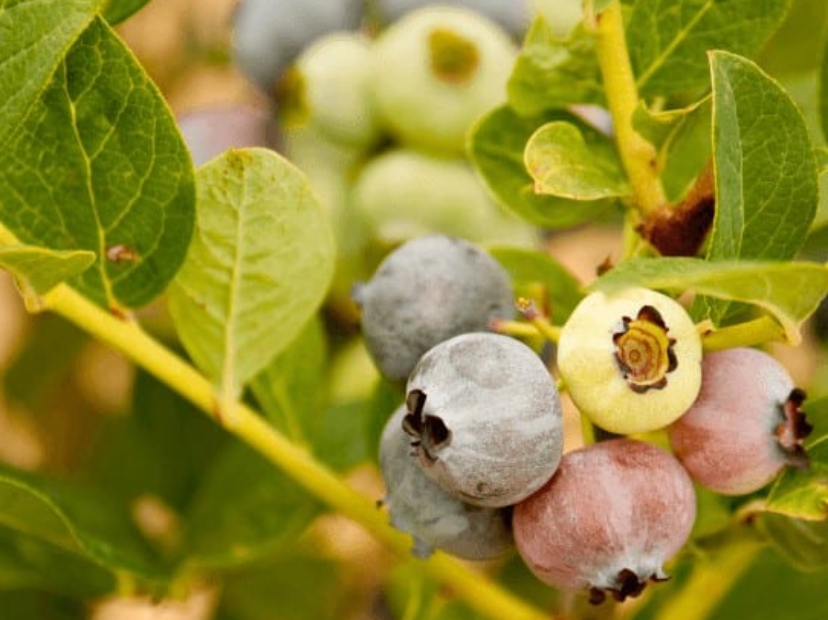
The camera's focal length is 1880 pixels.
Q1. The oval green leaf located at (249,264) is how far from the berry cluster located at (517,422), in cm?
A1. Looks like 3.2 centimetres.

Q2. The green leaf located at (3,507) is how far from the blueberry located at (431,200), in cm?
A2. Looks like 4.8 centimetres.

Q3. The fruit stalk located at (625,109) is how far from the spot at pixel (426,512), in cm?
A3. Looks like 3.3 centimetres.

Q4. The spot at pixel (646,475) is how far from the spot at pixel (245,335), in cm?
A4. Looks like 3.8 centimetres.

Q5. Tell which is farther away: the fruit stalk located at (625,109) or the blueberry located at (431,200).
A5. Probably the blueberry.

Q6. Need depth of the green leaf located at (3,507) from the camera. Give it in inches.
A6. It's 5.7 inches away.

